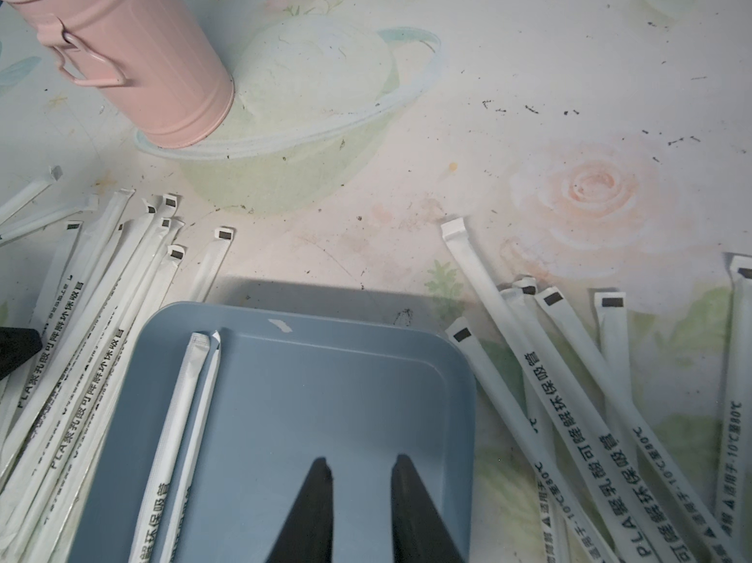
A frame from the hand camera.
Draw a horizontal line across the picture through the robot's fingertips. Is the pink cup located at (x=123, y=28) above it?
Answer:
Yes.
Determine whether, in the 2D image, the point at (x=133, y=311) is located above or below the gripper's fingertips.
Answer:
In the 2D image, the point at (x=133, y=311) is above the gripper's fingertips.
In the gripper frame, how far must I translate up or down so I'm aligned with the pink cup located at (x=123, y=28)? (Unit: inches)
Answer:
You'd move 5.1 in up.
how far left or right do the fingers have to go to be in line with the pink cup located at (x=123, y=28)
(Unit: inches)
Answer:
Approximately 5.7 in to the left.
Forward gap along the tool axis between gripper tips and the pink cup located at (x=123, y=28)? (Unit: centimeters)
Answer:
18.6 cm.
